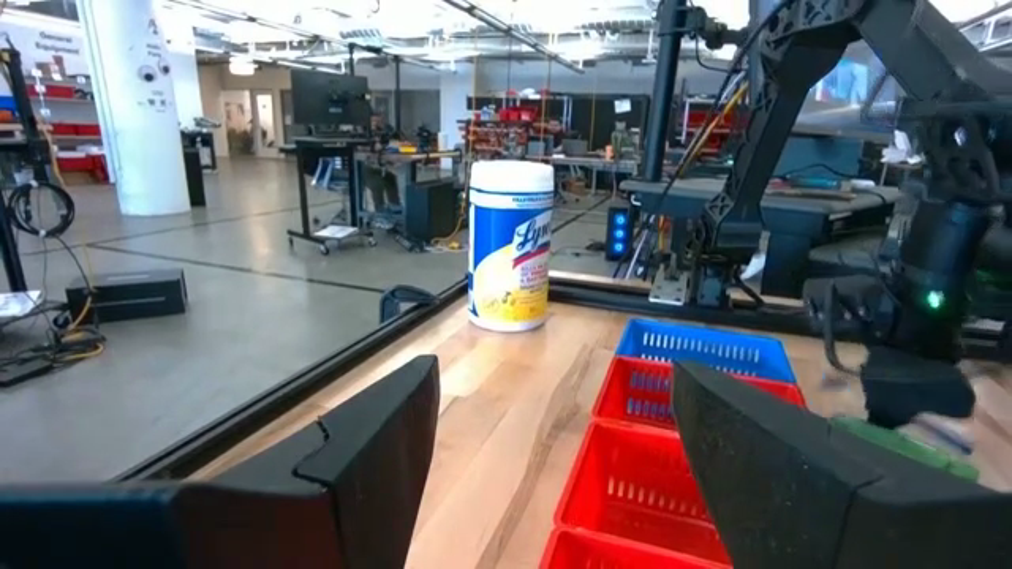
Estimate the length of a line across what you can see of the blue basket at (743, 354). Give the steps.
Real span ≈ 15.6 cm
Edge pixels: (624, 336), (788, 361)
Apparent span = √((788 - 624)² + (361 - 336)²) = 166 px
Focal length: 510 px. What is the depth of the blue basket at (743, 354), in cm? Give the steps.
Distance from the camera = focal length · real span / apparent span = 510 · 15.6 / 166 = 47.9 cm
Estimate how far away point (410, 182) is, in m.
3.425
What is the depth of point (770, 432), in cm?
7.3
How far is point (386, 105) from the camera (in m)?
4.944
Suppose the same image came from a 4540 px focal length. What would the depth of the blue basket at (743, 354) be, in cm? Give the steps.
Distance from the camera = focal length · real span / apparent span = 4540 · 15.6 / 166 = 426.7 cm
